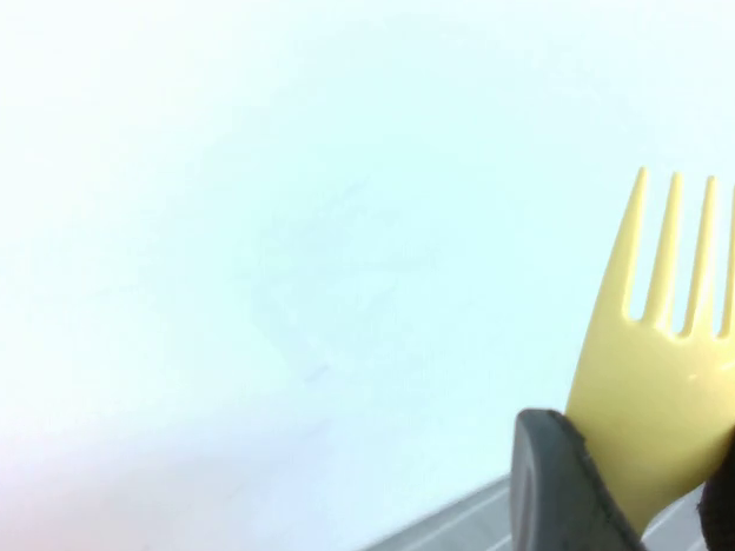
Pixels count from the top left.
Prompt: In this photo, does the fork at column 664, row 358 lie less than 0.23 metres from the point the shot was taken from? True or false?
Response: true

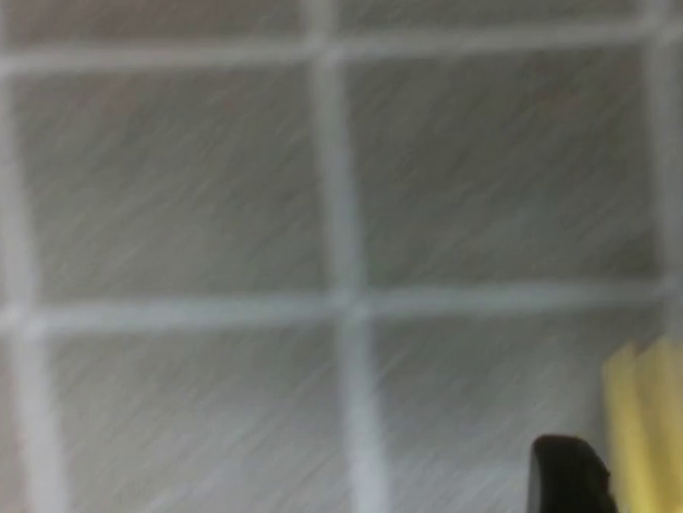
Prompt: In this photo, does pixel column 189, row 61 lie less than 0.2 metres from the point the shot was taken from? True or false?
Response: true

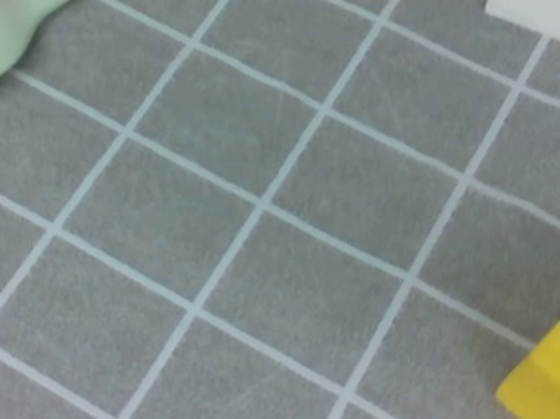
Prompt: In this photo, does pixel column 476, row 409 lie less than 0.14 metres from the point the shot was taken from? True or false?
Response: false

